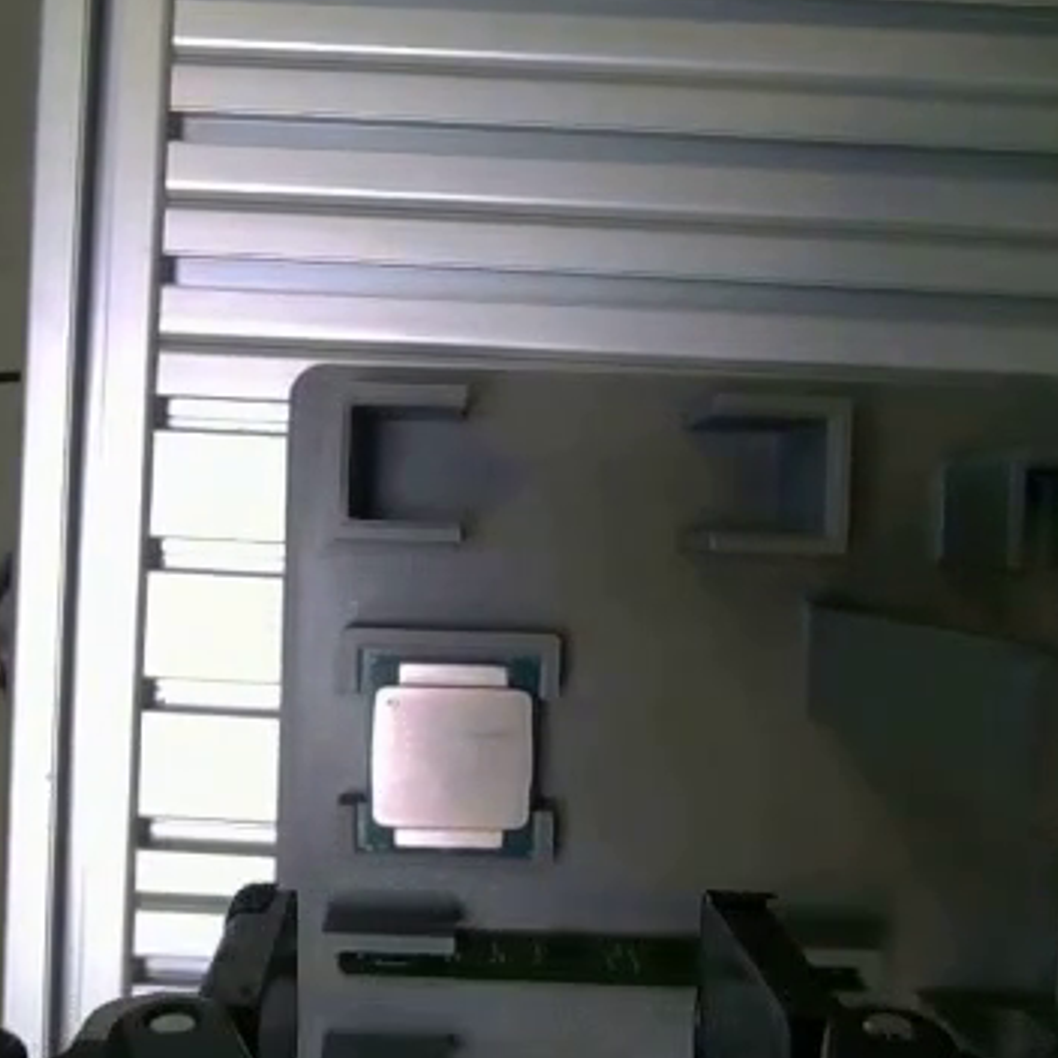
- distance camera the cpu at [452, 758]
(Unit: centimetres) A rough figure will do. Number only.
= 31
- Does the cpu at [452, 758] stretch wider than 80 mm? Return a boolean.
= false
